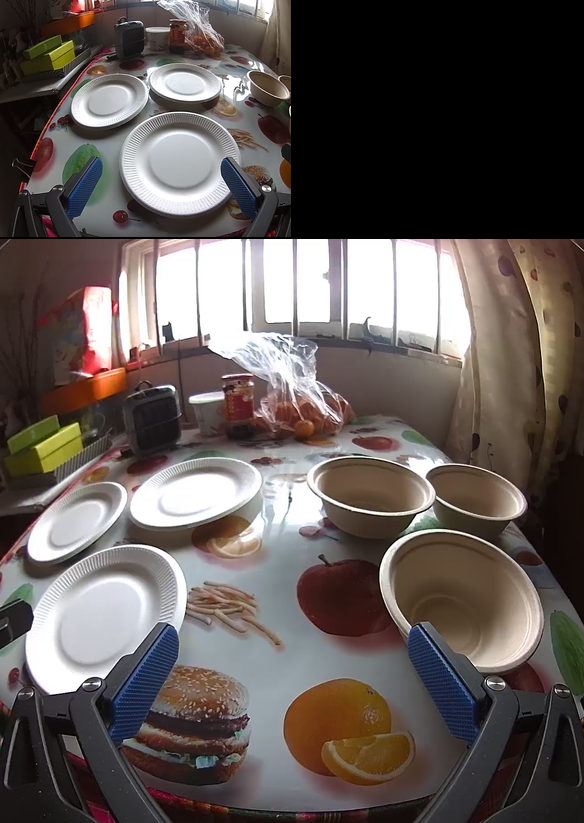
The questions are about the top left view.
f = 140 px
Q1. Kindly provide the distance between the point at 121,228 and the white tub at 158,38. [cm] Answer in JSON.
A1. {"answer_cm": 58}

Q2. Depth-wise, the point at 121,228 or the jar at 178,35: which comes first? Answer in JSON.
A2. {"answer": "point at 121,228"}

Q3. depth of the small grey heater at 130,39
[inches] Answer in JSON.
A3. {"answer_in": 17}

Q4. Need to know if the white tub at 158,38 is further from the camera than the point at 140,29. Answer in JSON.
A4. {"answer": true}

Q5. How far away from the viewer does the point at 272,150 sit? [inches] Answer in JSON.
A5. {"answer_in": 7}

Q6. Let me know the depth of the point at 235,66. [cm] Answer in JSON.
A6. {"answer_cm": 42}

